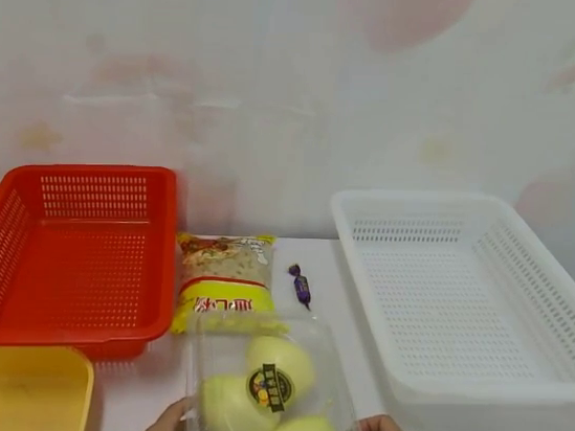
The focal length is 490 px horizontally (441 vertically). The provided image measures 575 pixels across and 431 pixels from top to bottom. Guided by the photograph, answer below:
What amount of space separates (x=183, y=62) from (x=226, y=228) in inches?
13.96

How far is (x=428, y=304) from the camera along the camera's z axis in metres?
0.768

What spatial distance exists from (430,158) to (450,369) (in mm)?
326

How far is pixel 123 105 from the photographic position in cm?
68.2

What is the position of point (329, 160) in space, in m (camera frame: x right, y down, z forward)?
(0.062, -0.095, 0.771)

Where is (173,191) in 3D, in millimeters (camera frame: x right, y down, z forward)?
(-177, -40, 747)

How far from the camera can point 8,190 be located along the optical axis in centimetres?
69.0

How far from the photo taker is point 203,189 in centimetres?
80.6

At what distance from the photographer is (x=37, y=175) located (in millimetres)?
735

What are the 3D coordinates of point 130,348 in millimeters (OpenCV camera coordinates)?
(-201, 189, 624)

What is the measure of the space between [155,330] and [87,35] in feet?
1.407

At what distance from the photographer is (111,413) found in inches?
22.21

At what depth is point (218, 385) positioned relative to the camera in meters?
0.529

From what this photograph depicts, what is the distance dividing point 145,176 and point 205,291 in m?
0.245

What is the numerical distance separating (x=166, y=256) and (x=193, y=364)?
0.523 ft

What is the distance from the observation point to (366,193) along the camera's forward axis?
0.781m

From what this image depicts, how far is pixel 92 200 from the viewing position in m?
0.792
